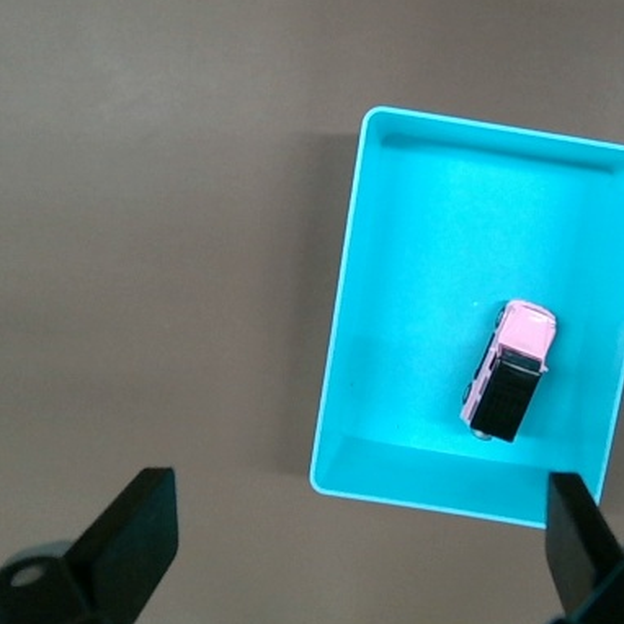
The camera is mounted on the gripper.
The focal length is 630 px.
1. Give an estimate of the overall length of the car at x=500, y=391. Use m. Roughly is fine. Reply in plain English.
From one end to the other, the car at x=500, y=391 is roughly 0.13 metres.
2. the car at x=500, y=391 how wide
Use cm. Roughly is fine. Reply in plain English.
Side to side, the width of the car at x=500, y=391 is about 5 centimetres.
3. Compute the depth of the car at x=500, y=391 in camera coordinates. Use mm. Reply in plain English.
Along the camera's viewing axis, the car at x=500, y=391 is 561 millimetres out.
